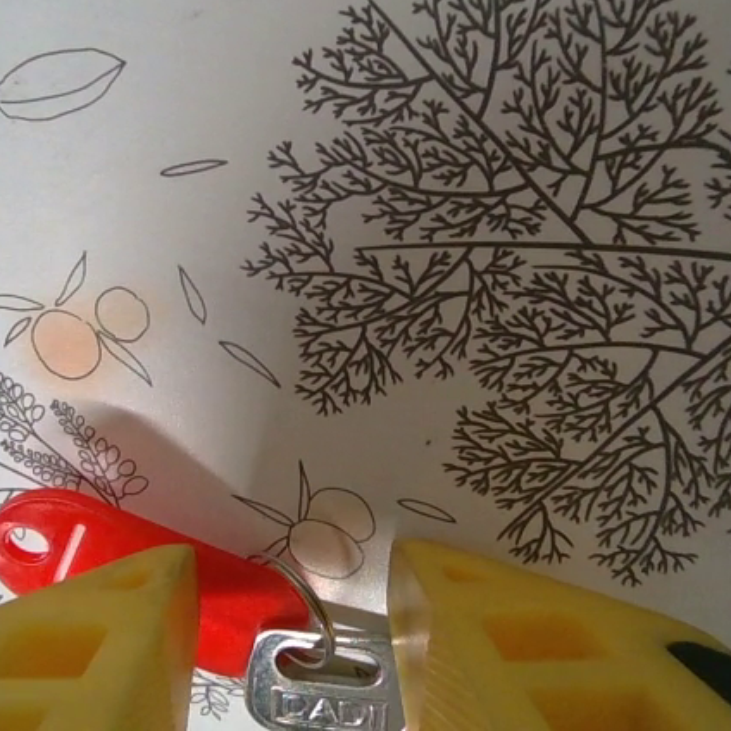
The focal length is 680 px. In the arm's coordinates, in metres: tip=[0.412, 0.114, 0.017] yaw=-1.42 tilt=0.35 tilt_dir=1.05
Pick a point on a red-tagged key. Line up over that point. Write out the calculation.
Red-tagged key: pixel (249, 600)
Where the gripper would land: (302, 557)
Error right in the image ≈ -0.007 m
Error up in the image ≈ -0.007 m
Image right, in the arm's axes = (cos(yaw), sin(yaw)) = (cos(-1.42), sin(-1.42)) = (0.150, -0.989)
Image up, in the arm's axes = (-sin(yaw), cos(yaw)) = (0.989, 0.150)
Move = error right · image right + error up · image up = -0.007 · (0.150, -0.989) + (-0.007) · (0.989, 0.150) = (-0.008, 0.006) m
Goal = tip + move = (0.412, 0.114) + (-0.008, 0.006) = (0.404, 0.120) m
Length of the move = √((-0.008)² + 0.006²) = 0.010 m
Lined up already (within 0.02 m)? 0.010 < 0.02, so yes
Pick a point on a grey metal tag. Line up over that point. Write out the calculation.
Grey metal tag: pixel (324, 704)
Where the gripper would land: (302, 557)
Error right in the image ≈ 0.003 m
Error up in the image ≈ -0.026 m
Image right, in the arm's axes = (cos(yaw), sin(yaw)) = (cos(-1.42), sin(-1.42)) = (0.150, -0.989)
Image up, in the arm's axes = (-sin(yaw), cos(yaw)) = (0.989, 0.150)
Move = error right · image right + error up · image up = 0.003 · (0.150, -0.989) + (-0.026) · (0.989, 0.150) = (-0.025, -0.007) m
Goal = tip + move = (0.412, 0.114) + (-0.025, -0.007) = (0.387, 0.107) m
Length of the move = √((-0.025)² + (-0.007)²) = 0.026 m
Lined up already (within 0.02 m)? 0.026 ≥ 0.02, so no
